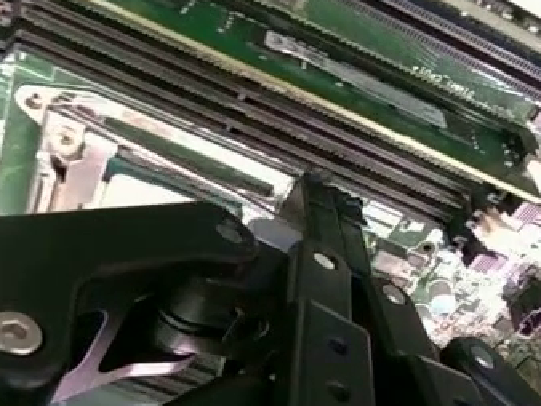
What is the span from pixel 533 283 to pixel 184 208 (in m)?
0.137

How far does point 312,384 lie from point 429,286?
13.7cm

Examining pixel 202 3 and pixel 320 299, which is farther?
pixel 202 3

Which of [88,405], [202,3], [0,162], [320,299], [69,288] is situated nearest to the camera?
[69,288]

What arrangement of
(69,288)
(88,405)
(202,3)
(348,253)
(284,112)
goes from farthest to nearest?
(88,405), (284,112), (202,3), (348,253), (69,288)

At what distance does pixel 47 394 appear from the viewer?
2.76 inches

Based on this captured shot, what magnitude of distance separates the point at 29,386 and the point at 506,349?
0.623 ft

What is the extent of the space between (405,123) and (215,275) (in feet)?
0.216

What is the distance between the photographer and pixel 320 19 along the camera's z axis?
0.162 metres

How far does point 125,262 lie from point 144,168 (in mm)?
98

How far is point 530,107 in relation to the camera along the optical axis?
171 mm

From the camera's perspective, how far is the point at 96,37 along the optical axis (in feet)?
0.545

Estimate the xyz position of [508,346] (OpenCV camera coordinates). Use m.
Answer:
(0.084, 0.050, 0.220)

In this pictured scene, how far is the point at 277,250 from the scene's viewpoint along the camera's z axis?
0.123m

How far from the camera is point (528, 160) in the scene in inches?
6.28

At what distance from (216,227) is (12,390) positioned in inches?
2.02

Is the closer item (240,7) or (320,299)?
(320,299)

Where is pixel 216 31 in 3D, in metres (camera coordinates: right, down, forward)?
(-0.012, -0.037, 0.143)

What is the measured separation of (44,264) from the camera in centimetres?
8.3

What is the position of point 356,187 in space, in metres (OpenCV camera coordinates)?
(0.025, -0.004, 0.186)

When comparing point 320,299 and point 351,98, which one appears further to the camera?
point 351,98

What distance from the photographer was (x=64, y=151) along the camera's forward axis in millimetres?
183

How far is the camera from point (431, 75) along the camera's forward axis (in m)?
0.169
